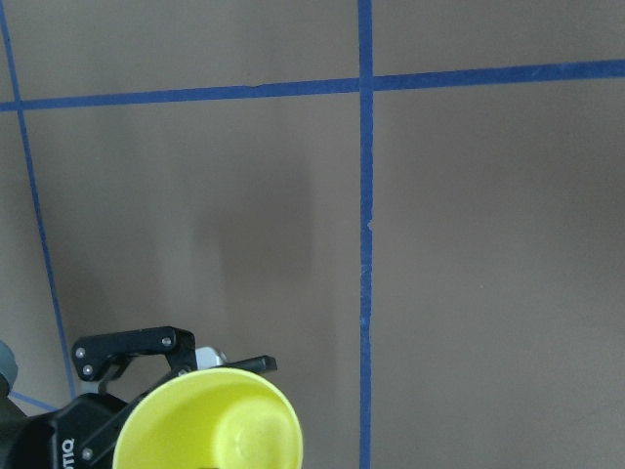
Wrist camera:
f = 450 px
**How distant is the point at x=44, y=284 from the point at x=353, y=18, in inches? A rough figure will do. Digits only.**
19

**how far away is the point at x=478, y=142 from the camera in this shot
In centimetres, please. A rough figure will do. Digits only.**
30

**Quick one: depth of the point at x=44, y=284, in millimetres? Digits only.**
545

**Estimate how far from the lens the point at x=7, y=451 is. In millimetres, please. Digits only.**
230

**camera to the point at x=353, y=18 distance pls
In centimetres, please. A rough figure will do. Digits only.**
31

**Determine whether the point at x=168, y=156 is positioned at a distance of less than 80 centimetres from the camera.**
yes

